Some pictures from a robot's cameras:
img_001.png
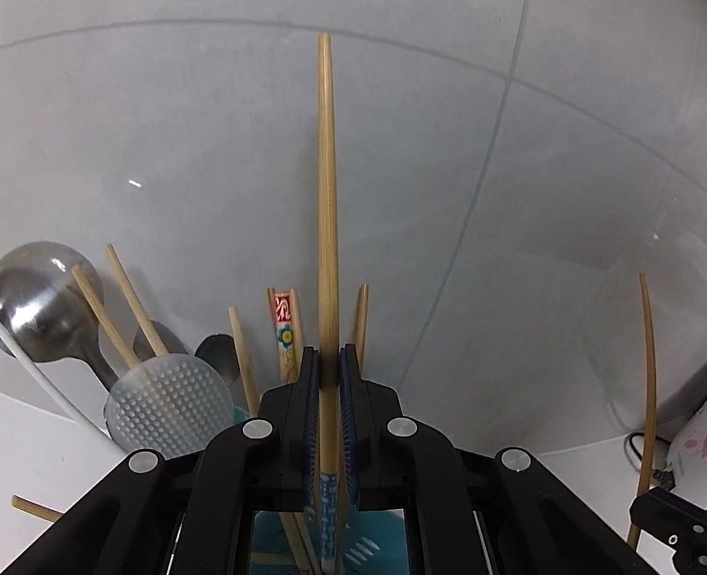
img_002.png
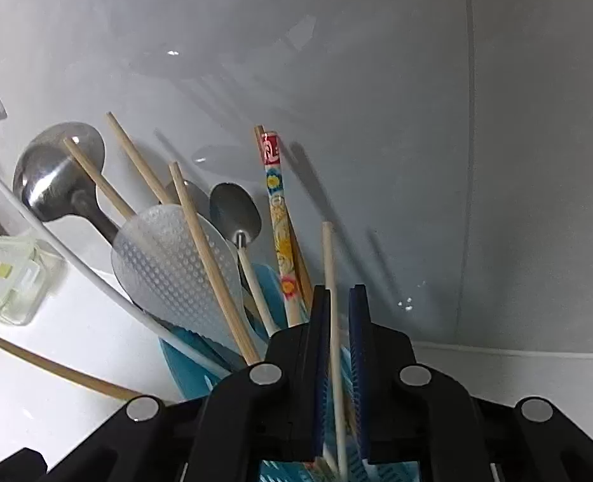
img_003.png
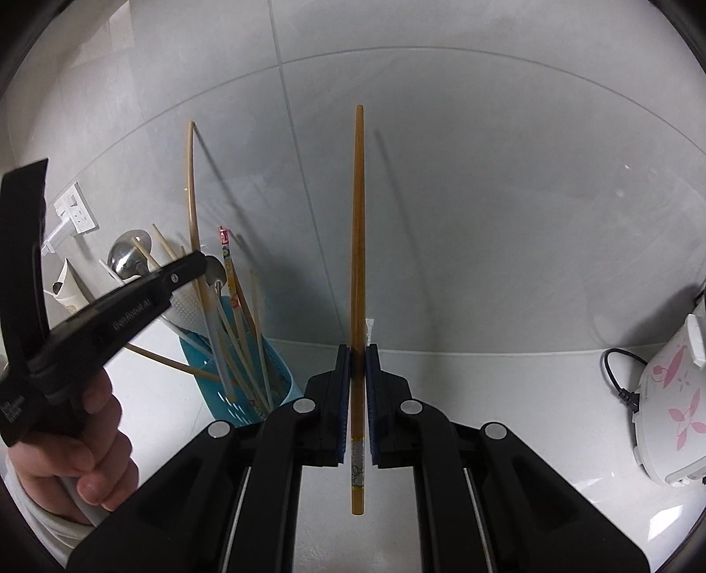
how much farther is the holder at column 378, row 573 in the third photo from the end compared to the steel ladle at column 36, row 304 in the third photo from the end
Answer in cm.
6.8 cm
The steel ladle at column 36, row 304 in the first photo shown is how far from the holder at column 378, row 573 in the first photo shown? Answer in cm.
24.1 cm
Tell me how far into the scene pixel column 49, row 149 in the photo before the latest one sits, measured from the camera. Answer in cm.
18.0 cm
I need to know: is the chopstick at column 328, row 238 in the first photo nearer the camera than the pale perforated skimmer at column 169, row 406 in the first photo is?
yep
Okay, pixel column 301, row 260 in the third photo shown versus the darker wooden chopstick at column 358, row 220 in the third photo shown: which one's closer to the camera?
the darker wooden chopstick at column 358, row 220 in the third photo shown
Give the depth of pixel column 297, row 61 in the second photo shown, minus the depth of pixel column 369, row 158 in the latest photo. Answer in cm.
-2.5 cm
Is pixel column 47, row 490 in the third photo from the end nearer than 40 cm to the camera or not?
yep
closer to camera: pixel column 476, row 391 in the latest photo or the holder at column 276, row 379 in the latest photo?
the holder at column 276, row 379 in the latest photo
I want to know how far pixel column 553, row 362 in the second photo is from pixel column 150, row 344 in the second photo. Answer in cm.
37.4 cm
